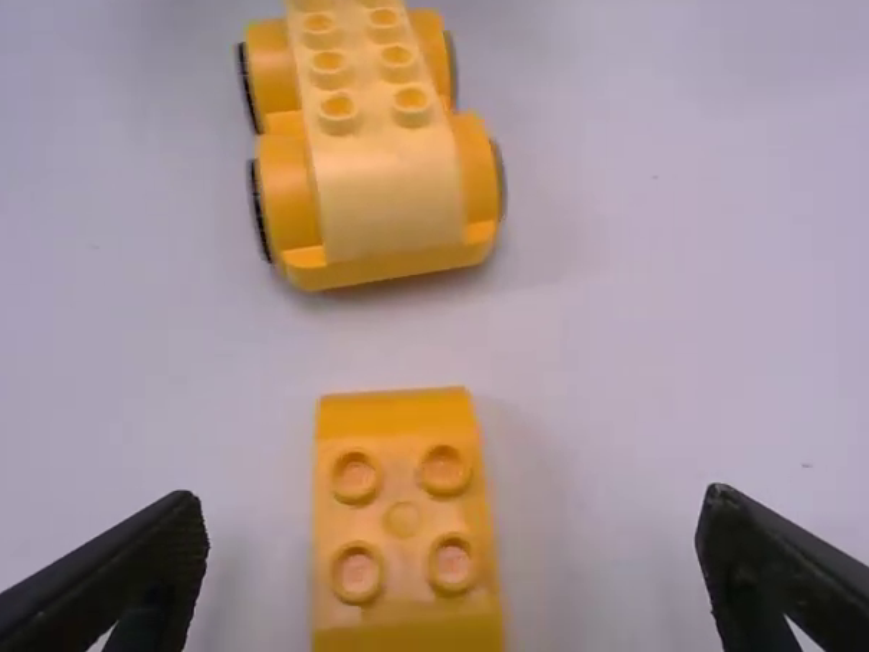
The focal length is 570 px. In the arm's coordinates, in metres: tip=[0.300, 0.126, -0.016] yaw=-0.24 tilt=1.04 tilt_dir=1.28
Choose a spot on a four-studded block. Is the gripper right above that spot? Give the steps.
Four-studded block: pixel (405, 524)
Going straight down, the gripper lands at: (449, 523)
Error right in the image ≈ -0.007 m
Error up in the image ≈ 0.000 m
Image right, in the arm's axes = (cos(yaw), sin(yaw)) = (cos(-0.24), sin(-0.24)) = (0.971, -0.238)
Image up, in the arm's axes = (-sin(yaw), cos(yaw)) = (0.238, 0.971)
Move = error right · image right + error up · image up = -0.007 · (0.971, -0.238) + 0.000 · (0.238, 0.971) = (-0.007, 0.002) m
Goal = tip + move = (0.300, 0.126) + (-0.007, 0.002) = (0.293, 0.128) m
Length of the move = √((-0.007)² + 0.002²) = 0.007 m
Lined up (within 0.02 m)? 0.007 < 0.02, so yes
